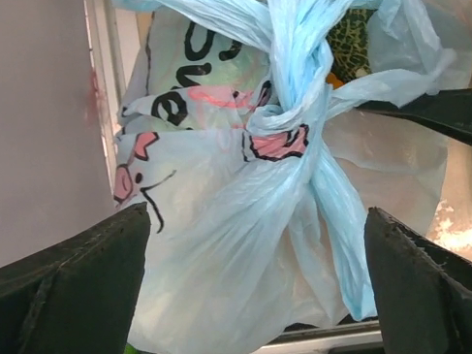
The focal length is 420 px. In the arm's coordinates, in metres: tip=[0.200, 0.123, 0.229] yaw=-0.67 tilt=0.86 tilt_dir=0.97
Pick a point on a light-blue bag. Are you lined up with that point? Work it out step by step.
Light-blue bag: at (229, 297)
Where the gripper would land, going straight down: (262, 210)
Error right in the picture ≈ -0.014 m
Error up in the picture ≈ -0.037 m
Picture right, in the arm's axes = (cos(yaw), sin(yaw)) = (cos(-0.67), sin(-0.67)) = (0.784, -0.621)
Picture up, in the arm's axes = (-sin(yaw), cos(yaw)) = (0.621, 0.784)
Move = error right · picture right + error up · picture up = -0.014 · (0.784, -0.621) + (-0.037) · (0.621, 0.784) = (-0.034, -0.020) m
New position = tip + move = (0.200, 0.123) + (-0.034, -0.020) = (0.166, 0.103) m
Length of the move = √((-0.034)² + (-0.020)²) = 0.039 m
Lined up (within 0.02 m)? 0.039 ≥ 0.02, so no
